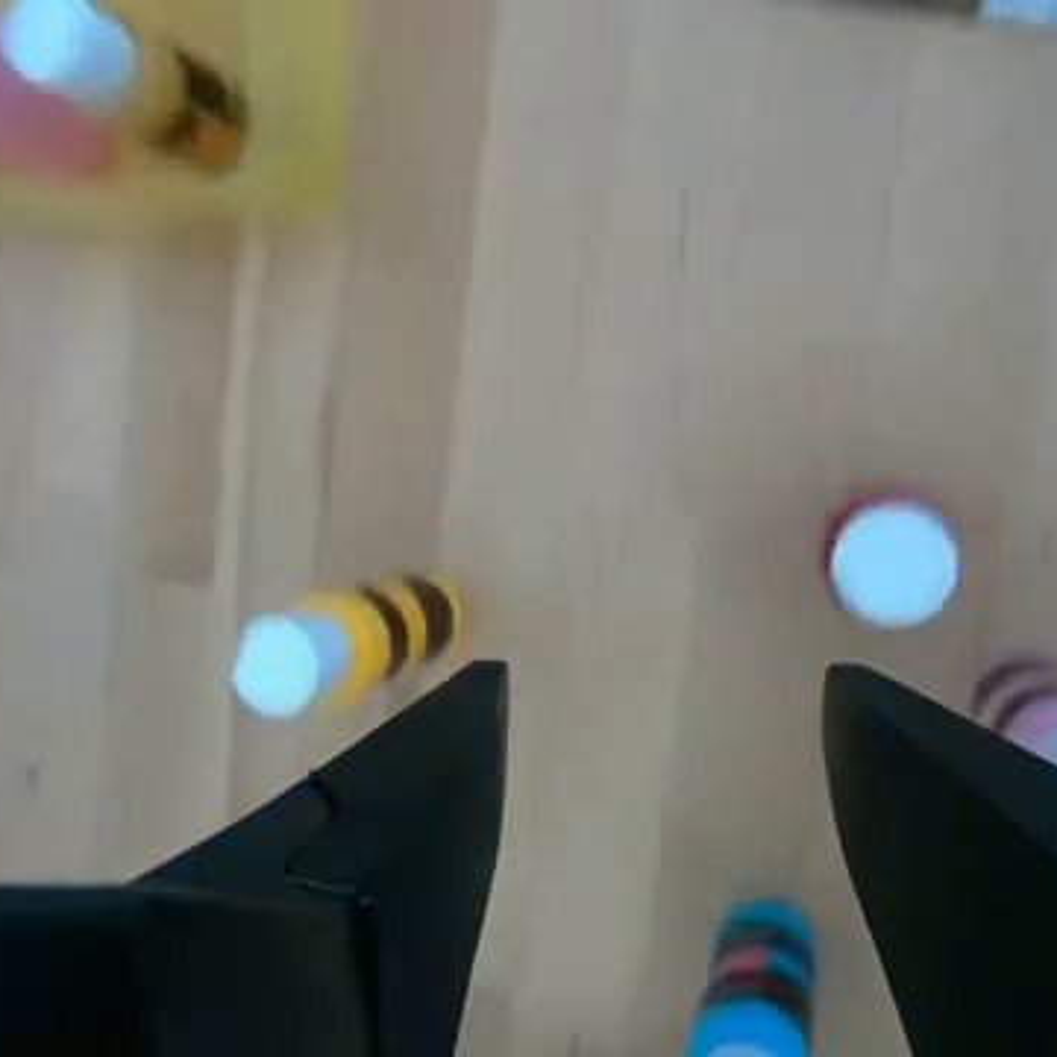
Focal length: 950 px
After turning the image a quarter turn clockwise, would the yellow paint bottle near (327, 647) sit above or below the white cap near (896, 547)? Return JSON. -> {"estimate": "above"}
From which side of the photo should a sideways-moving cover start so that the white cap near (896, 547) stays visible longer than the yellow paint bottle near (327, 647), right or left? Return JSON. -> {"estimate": "left"}
